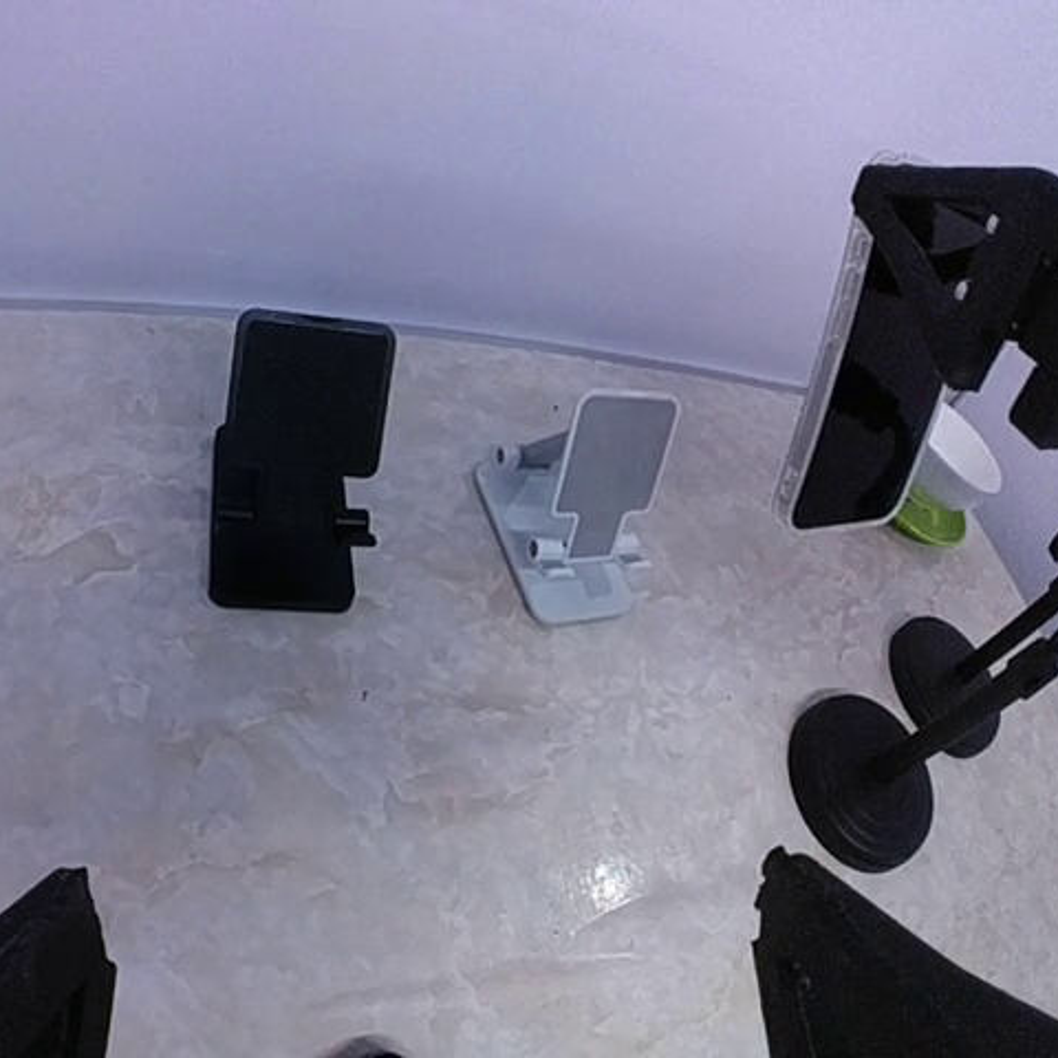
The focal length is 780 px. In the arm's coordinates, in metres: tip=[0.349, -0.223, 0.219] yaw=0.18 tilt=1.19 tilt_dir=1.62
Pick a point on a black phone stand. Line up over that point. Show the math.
Black phone stand: pixel (309, 391)
Spot straight below the gripper: (252, 1022)
Error right in the picture ≈ -0.013 m (measured in the arm's xy plane; from this camera angle, the point appears right of the landing spot)
Error up in the picture ≈ 0.232 m
Picture right, in the arm's axes = (cos(yaw), sin(yaw)) = (cos(0.18), sin(0.18)) = (0.984, 0.179)
Picture up, in the arm's axes = (-sin(yaw), cos(yaw)) = (-0.179, 0.984)
Move = error right × picture right + error up × picture up = -0.013 × (0.984, 0.179) + 0.232 × (-0.179, 0.984) = (-0.054, 0.226) m
Target = tip + move = (0.349, -0.223) + (-0.054, 0.226) = (0.295, 0.003) m
Distance to move = √((-0.054)² + 0.226²) = 0.232 m
Already lined up (within 0.02 m)? 0.232 ≥ 0.02, so no
